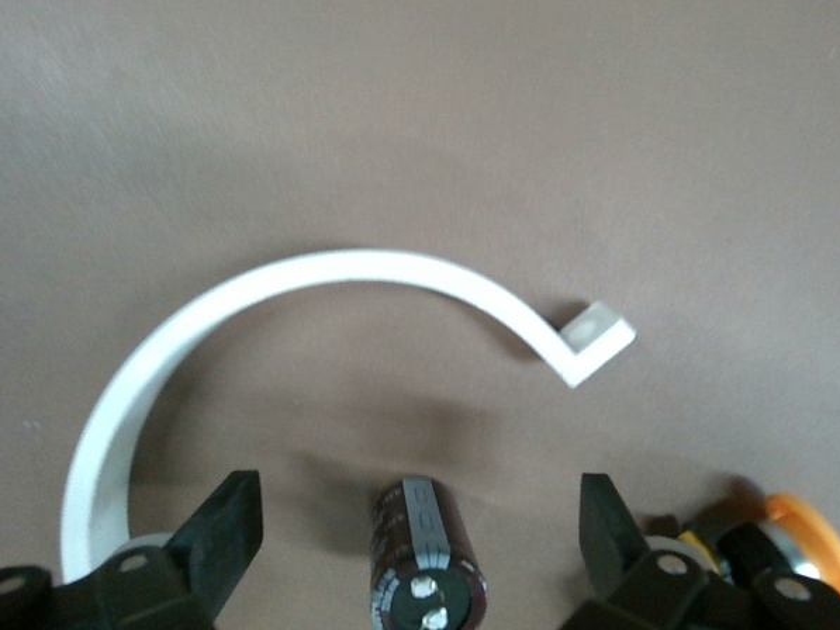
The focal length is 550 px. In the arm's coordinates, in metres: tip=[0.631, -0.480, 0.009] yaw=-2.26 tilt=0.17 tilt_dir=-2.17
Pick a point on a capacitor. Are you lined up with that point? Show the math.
Capacitor: at (427, 561)
Where the gripper would land: (420, 504)
Gap right in the picture ~ -0.003 m
Gap up in the picture ~ 0.002 m
Picture right, in the arm's axes = (cos(yaw), sin(yaw)) = (cos(-2.26), sin(-2.26)) = (-0.636, -0.772)
Picture up, in the arm's axes = (-sin(yaw), cos(yaw)) = (0.772, -0.636)
Move = gap right * picture right + gap up * picture up = -0.003 * (-0.636, -0.772) + 0.002 * (0.772, -0.636) = (0.003, 0.001) m
Goal = tip + move = (0.631, -0.480) + (0.003, 0.001) = (0.634, -0.479) m
Length of the move = sqrt(0.003**2 + 0.001**2) = 0.003 m
Lined up (within 0.02 m)? 0.003 < 0.02, so yes
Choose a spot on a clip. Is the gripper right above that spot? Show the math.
Clip: at (269, 283)
Where the gripper would land: (420, 504)
Gap right in the picture ~ -0.040 m
Gap up in the picture ~ 0.068 m
Picture right, in the arm's axes = (cos(yaw), sin(yaw)) = (cos(-2.26), sin(-2.26)) = (-0.636, -0.772)
Picture up, in the arm's axes = (-sin(yaw), cos(yaw)) = (0.772, -0.636)
Move = gap right * picture right + gap up * picture up = -0.040 * (-0.636, -0.772) + 0.068 * (0.772, -0.636) = (0.078, -0.012) m
Goal = tip + move = (0.631, -0.480) + (0.078, -0.012) = (0.709, -0.492) m
Length of the move = sqrt(0.078**2 + (-0.012)**2) = 0.079 m
Lined up (within 0.02 m)? 0.079 >= 0.02, so no
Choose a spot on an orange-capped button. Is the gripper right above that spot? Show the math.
Orange-capped button: at (805, 553)
Where the gripper would land: (420, 504)
Gap right in the picture ~ 0.123 m
Gap up in the picture ~ -0.023 m
Picture right, in the arm's axes = (cos(yaw), sin(yaw)) = (cos(-2.26), sin(-2.26)) = (-0.636, -0.772)
Picture up, in the arm's axes = (-sin(yaw), cos(yaw)) = (0.772, -0.636)
Move = gap right * picture right + gap up * picture up = 0.123 * (-0.636, -0.772) + (-0.023) * (0.772, -0.636) = (-0.096, -0.080) m
Goal = tip + move = (0.631, -0.480) + (-0.096, -0.080) = (0.535, -0.560) m
Length of the move = sqrt((-0.096)**2 + (-0.080)**2) = 0.125 m
Lined up (within 0.02 m)? 0.125 >= 0.02, so no
